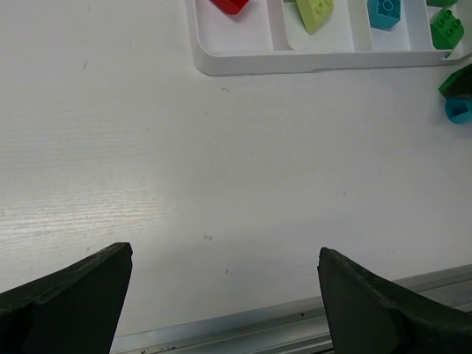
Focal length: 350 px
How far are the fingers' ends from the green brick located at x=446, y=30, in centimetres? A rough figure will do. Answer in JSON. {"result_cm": 44}
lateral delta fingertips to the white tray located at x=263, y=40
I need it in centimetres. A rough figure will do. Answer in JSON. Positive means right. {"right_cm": 3}
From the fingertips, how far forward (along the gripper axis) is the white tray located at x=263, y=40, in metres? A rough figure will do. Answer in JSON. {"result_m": 0.31}
